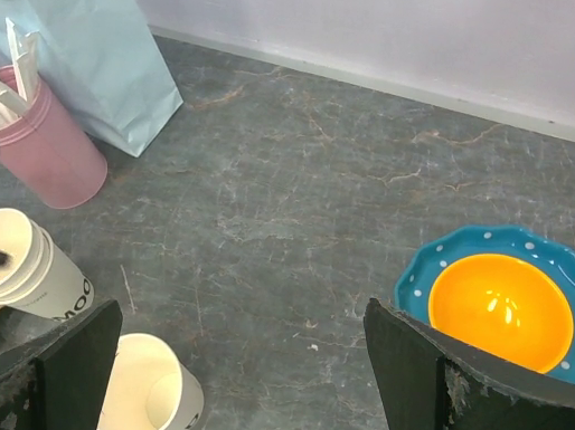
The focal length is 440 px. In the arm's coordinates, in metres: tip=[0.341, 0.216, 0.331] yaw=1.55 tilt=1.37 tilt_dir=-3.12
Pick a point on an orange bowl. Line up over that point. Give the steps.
Orange bowl: at (491, 302)
Where the gripper would land: (307, 425)
Error right in the picture ≈ 0.179 m
Error up in the picture ≈ 0.095 m
Picture right, in the arm's axes = (cos(yaw), sin(yaw)) = (cos(1.55), sin(1.55)) = (0.021, 1.000)
Picture up, in the arm's axes = (-sin(yaw), cos(yaw)) = (-1.000, 0.021)
Move = error right · picture right + error up · picture up = 0.179 · (0.021, 1.000) + 0.095 · (-1.000, 0.021) = (-0.091, 0.181) m
Goal = tip + move = (0.341, 0.216) + (-0.091, 0.181) = (0.250, 0.397) m
Length of the move = √((-0.091)² + 0.181²) = 0.203 m
Already lined up (within 0.02 m)? 0.203 ≥ 0.02, so no
